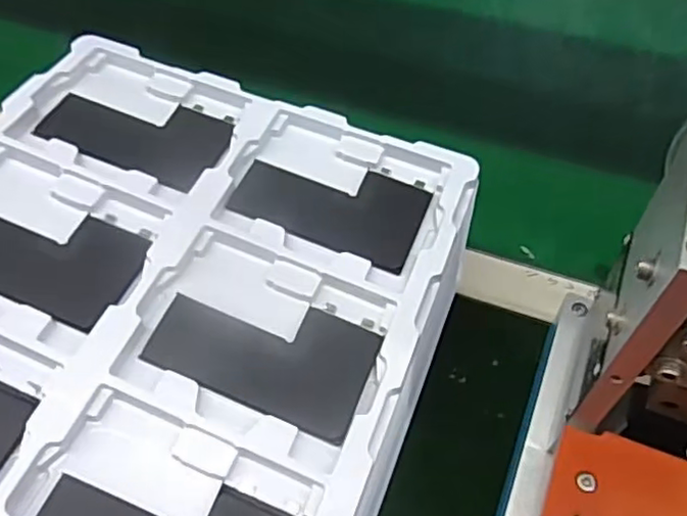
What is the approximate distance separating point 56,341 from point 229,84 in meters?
0.199

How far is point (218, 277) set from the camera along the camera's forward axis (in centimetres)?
35.3

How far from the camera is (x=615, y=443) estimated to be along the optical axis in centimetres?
30.5

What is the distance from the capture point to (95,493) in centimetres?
28.9

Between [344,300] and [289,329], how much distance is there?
0.117 feet

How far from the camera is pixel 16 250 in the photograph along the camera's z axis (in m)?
0.345

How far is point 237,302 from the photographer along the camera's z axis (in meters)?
0.346

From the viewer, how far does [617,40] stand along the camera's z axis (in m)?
0.638

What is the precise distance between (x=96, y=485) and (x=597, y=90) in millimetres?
533

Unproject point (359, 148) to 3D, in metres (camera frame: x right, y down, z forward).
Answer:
(0.010, -0.068, 0.409)

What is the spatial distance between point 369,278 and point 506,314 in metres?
0.155

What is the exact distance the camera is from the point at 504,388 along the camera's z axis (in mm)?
443

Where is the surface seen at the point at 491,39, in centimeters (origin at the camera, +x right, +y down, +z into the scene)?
(14.4, -21.2, 64.0)

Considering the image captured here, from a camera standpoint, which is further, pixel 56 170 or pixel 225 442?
pixel 56 170

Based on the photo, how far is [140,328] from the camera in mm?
329

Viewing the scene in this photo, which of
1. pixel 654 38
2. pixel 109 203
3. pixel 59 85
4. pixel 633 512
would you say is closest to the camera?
pixel 633 512

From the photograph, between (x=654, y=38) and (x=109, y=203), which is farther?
(x=654, y=38)

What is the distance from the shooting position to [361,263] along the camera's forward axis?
36.6cm

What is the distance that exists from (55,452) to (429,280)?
20.0 centimetres

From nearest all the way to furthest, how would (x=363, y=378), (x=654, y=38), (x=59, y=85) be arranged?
(x=363, y=378)
(x=59, y=85)
(x=654, y=38)

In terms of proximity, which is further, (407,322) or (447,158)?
(447,158)

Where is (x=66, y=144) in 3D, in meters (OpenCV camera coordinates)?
(-0.164, -0.067, 0.391)

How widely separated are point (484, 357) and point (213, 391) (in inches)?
8.32
